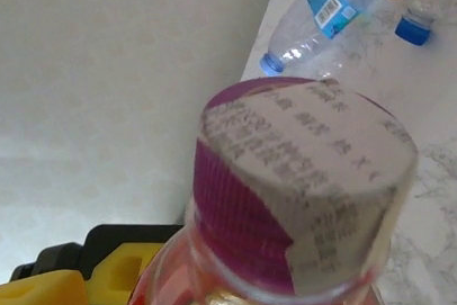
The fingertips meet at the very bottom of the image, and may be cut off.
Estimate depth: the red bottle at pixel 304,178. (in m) It's 0.054 meters away.
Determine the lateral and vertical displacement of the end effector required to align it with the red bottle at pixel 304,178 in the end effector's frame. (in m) You'd go 0.002 meters right and 0.043 meters up.
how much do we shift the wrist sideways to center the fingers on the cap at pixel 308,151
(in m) Estimate: 0.003 meters right.
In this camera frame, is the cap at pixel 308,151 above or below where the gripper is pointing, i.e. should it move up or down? Needs to go up.
